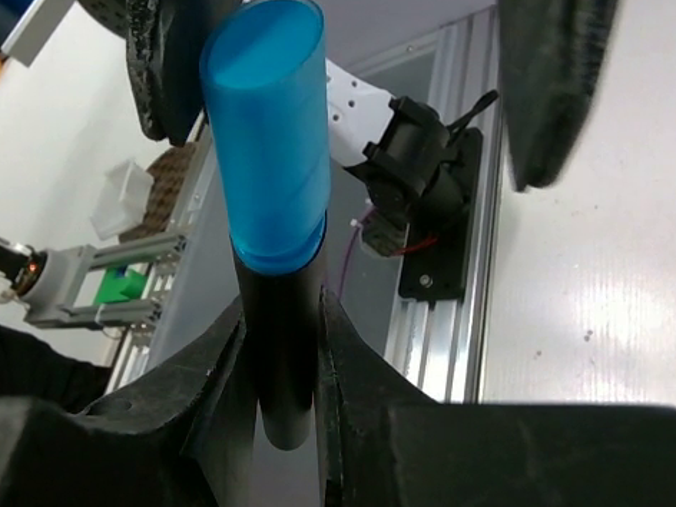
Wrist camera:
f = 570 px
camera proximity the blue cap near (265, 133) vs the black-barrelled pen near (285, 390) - The blue cap.
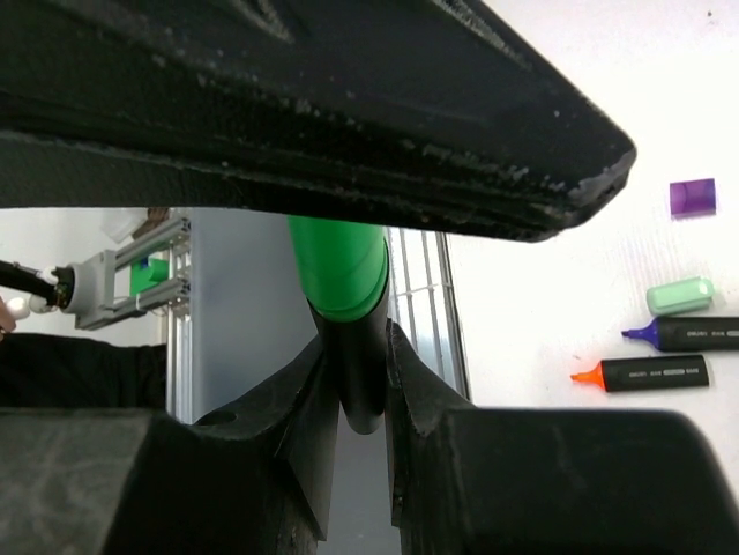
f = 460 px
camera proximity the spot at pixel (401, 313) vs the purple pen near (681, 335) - The purple pen near (681, 335).
